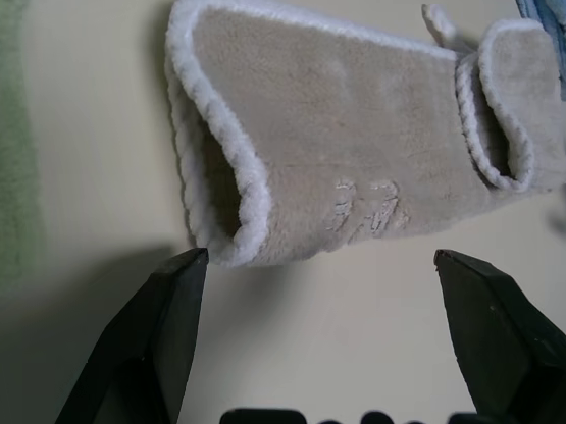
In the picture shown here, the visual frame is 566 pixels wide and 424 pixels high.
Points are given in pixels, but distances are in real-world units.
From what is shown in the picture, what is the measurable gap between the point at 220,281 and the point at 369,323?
3.34 inches

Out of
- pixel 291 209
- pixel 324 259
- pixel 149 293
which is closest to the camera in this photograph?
pixel 149 293

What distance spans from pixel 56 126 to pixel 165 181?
38 mm

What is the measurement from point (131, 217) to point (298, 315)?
0.079 meters

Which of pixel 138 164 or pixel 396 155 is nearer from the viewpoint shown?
pixel 138 164

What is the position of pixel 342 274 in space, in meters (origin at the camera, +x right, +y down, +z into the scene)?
(0.028, 0.030, 0.191)

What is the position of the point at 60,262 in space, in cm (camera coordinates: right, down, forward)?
(-6.6, 1.5, 11.9)

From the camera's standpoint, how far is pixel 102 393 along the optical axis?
0.219ft

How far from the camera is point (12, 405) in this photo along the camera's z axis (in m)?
0.105

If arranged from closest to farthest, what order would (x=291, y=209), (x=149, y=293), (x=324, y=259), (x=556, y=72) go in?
(x=149, y=293) < (x=291, y=209) < (x=324, y=259) < (x=556, y=72)

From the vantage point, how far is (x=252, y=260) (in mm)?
134

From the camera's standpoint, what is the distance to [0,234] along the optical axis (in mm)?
109

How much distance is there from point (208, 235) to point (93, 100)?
0.060 metres

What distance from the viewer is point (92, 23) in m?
0.140

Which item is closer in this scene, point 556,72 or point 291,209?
point 291,209

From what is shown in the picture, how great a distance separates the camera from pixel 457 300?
105 millimetres

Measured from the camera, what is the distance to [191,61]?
0.458ft

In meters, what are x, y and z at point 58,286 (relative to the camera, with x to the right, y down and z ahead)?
(-0.066, 0.022, 0.117)

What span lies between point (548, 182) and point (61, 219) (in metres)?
0.313

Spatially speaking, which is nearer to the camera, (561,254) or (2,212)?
(2,212)

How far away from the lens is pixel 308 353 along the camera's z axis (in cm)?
16.9

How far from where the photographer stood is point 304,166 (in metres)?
0.145

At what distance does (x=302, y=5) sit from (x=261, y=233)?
14.3cm
